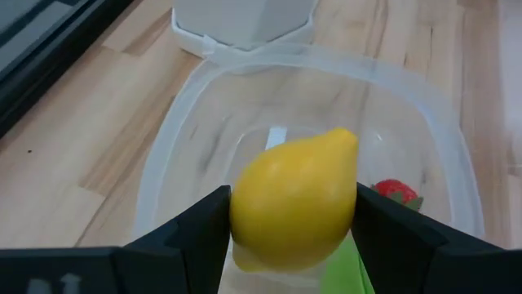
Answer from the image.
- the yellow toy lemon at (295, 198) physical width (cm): 4.2
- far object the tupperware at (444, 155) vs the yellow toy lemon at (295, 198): tupperware
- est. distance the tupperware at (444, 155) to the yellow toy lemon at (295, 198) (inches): 4.9
